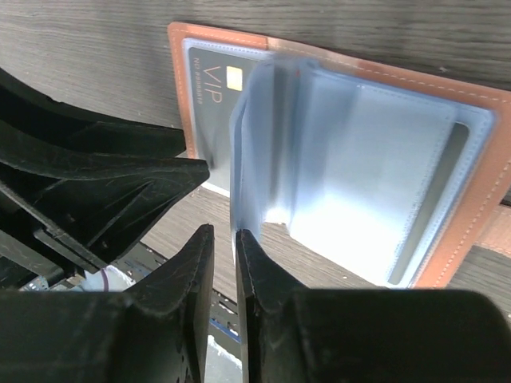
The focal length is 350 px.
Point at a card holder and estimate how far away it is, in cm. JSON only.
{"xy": [342, 136], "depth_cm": 14.0}
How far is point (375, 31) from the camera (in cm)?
12.1
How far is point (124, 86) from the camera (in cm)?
24.4
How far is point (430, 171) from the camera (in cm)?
12.5
